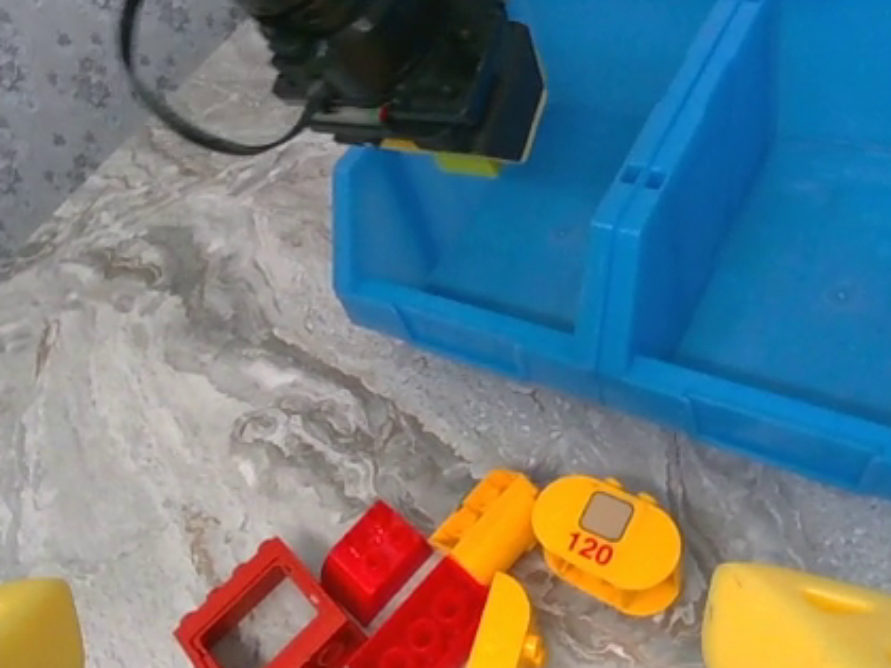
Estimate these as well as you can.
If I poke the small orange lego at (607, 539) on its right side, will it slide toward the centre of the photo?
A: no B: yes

B

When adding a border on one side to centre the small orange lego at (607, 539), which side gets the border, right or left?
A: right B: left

A

